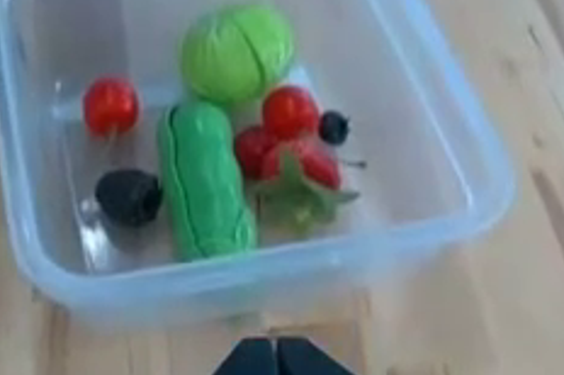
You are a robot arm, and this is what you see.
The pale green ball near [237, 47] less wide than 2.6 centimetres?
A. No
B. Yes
A.
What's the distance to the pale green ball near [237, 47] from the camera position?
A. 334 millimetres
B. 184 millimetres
A.
